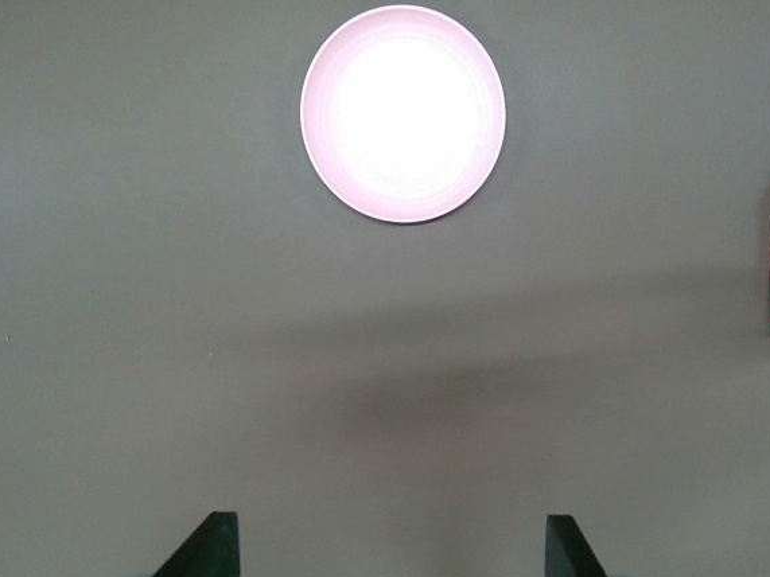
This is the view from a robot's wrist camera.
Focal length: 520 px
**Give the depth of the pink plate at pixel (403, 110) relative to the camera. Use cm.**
Roughly 51.3 centimeters

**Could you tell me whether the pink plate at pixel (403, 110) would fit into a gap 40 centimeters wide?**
Yes

